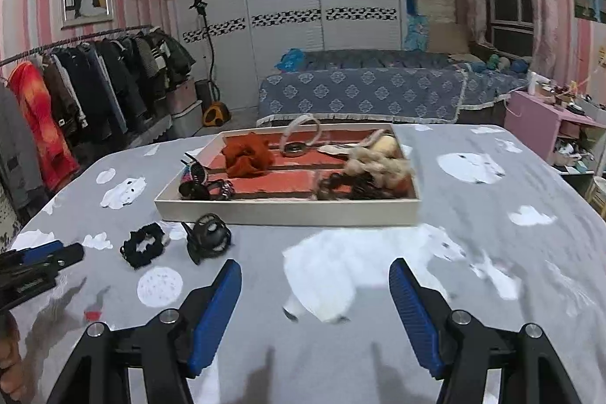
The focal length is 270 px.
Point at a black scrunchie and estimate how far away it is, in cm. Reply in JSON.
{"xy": [136, 258], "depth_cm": 26.4}
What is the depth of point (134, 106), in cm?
158.4
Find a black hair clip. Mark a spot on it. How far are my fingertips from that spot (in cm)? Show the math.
Where the fingertips would meet: pixel (314, 270), depth ≈ 12.9 cm
Black hair clip: pixel (209, 238), depth ≈ 27.1 cm
Forward = object depth − fingertip depth = 27.1 − 12.9 = 14.2 cm
Right of the fingertips ≈ -11.1 cm
Down from the fingertips ≈ 0.8 cm
Total distance = √(forward² + right² + down²) = √(14.2² + (-11.1)² + 0.8²) = 18.0 cm
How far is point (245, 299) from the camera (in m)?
0.23
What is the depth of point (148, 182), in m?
0.44
